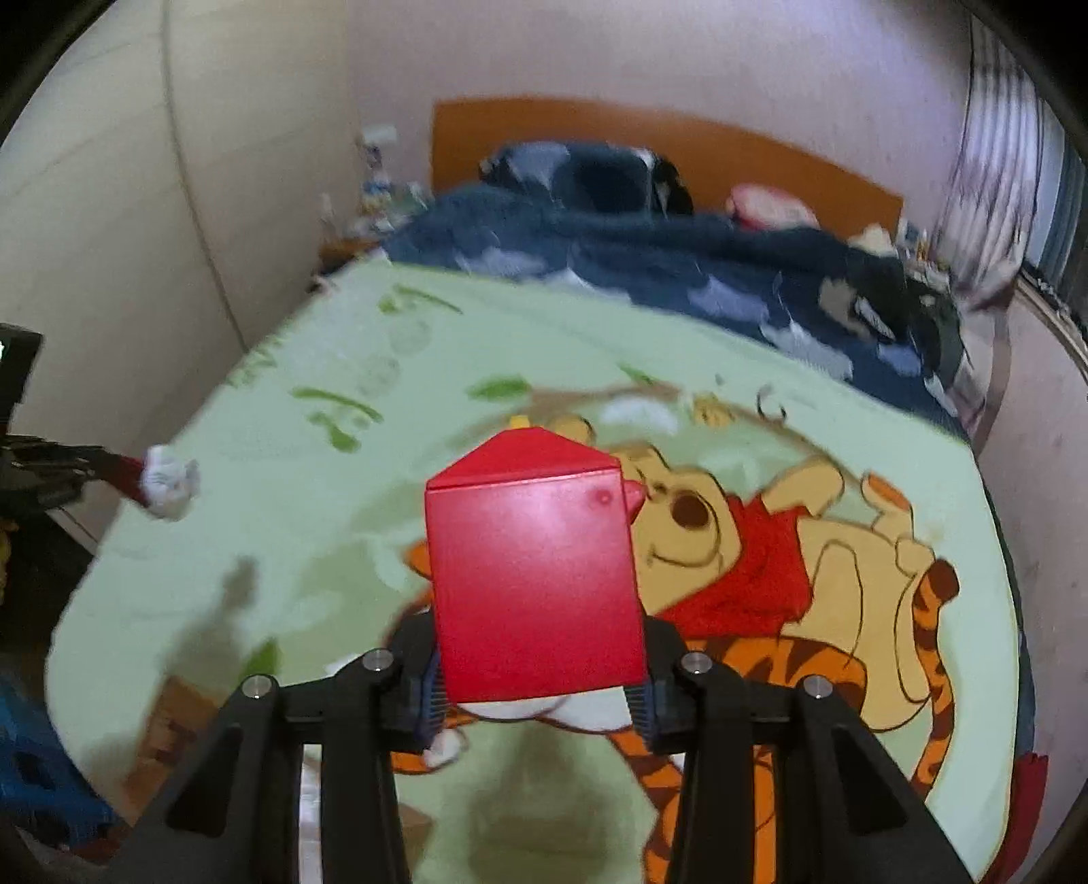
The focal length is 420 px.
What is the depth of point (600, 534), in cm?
7.7
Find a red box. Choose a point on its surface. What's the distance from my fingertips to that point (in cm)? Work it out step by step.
Where the fingertips would meet: pixel (538, 585), depth ≈ 12.9 cm
Red box: pixel (538, 609), depth ≈ 7.5 cm
Ahead = object depth − fingertip depth = 7.5 − 12.9 = -5.4 cm
Right of the fingertips ≈ -0.1 cm
Down from the fingertips ≈ -1.1 cm
Total distance = √(ahead² + right² + down²) = √((-5.4)² + (-0.1)² + (-1.1)²) = 5.5 cm
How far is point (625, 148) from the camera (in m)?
1.090
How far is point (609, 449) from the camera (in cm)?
54.0
